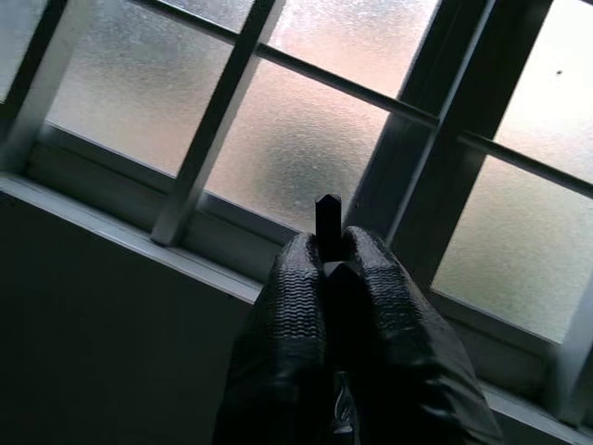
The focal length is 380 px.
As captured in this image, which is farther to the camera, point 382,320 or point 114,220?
point 114,220

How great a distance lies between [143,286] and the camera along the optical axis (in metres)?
0.286

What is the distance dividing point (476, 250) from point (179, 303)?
1.080ft

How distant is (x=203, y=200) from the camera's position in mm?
378

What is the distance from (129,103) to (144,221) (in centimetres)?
13.7

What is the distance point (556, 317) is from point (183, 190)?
16.94 inches

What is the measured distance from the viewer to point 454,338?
0.065 meters

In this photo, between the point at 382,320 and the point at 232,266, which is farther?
the point at 232,266

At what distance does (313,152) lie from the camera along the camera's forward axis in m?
0.446

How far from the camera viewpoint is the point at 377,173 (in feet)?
1.436

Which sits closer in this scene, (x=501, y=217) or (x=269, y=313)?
(x=269, y=313)

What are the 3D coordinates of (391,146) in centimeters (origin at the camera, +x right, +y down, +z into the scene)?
(10.7, -8.1, 43.8)

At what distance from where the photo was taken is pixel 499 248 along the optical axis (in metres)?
0.442

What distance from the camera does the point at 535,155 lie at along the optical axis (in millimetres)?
445

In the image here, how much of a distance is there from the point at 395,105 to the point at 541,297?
0.277m

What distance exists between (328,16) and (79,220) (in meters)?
0.357

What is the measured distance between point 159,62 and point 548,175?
0.460m

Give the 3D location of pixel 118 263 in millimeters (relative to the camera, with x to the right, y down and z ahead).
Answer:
(-134, 34, 289)

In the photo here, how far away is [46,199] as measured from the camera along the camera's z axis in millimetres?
325

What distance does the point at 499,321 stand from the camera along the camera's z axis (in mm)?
432

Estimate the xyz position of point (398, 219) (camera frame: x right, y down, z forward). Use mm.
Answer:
(112, 1, 423)
